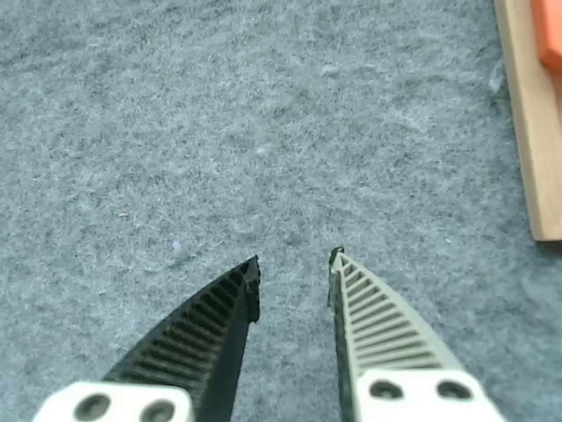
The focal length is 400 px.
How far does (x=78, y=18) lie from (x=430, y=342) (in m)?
0.184

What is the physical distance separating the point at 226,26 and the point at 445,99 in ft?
0.285

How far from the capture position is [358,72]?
0.473ft

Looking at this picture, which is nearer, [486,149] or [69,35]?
[486,149]

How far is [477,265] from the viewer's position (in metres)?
0.132

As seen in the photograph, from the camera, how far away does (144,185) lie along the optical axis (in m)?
0.160

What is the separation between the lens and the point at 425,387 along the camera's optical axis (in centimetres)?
7.0

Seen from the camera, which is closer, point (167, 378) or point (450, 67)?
point (167, 378)

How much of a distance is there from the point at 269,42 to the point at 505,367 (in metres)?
0.140

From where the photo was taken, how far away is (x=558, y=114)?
0.121 m

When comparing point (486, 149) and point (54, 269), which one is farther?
point (54, 269)

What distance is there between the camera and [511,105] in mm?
133

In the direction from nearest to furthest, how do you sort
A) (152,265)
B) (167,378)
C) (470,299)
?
(167,378) < (470,299) < (152,265)

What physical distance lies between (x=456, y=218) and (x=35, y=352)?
0.572 feet

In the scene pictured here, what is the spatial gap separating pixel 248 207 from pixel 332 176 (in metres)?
0.034

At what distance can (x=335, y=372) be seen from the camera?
0.139 m

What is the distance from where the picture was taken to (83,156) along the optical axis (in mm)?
167

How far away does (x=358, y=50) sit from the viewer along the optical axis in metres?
0.145

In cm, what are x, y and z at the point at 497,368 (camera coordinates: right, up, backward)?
(7.1, -5.0, -12.9)

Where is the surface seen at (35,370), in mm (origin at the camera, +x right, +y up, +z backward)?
(-102, -66, -166)

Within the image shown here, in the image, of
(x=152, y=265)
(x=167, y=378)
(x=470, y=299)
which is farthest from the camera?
(x=152, y=265)

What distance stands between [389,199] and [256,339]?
70 mm

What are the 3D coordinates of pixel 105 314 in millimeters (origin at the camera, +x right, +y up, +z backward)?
(-70, -41, -160)
